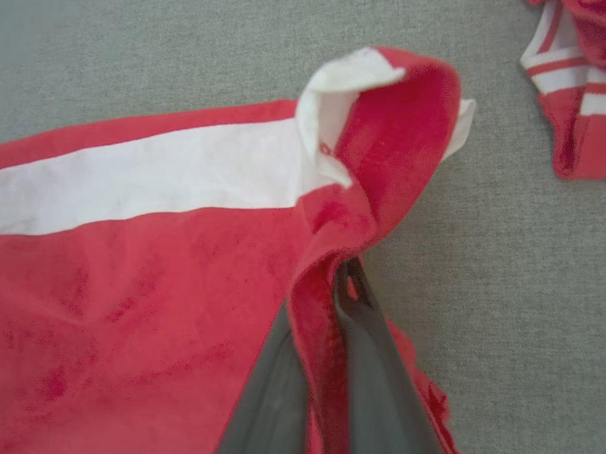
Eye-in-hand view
range delta pixel <231, 250> minus pixel <537, 364>: 5.2 cm
range delta pixel <98, 292> minus pixel <257, 250>: 2.6 cm
dist pixel <257, 250> to pixel <537, 364>: 12.5 cm
